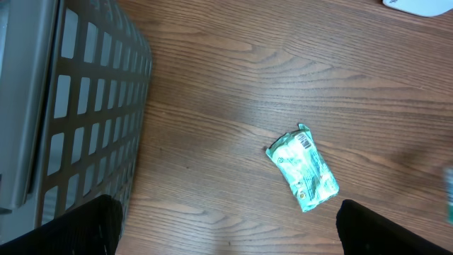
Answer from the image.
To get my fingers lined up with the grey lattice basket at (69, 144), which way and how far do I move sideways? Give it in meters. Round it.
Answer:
That's 0.10 m to the left.
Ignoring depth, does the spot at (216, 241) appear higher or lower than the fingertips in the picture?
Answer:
In the picture, the spot at (216, 241) appears lower than the fingertips.
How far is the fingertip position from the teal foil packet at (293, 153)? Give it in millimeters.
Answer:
Approximately 281 mm.
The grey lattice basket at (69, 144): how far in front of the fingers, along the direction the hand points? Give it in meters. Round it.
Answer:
Something like 0.06 m.
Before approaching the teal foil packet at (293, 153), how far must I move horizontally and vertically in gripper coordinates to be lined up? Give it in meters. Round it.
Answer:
Shift 0.10 m to the right and 0.12 m down.
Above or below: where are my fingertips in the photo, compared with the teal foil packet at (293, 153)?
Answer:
The fingertips appear below the teal foil packet at (293, 153) in the photo.
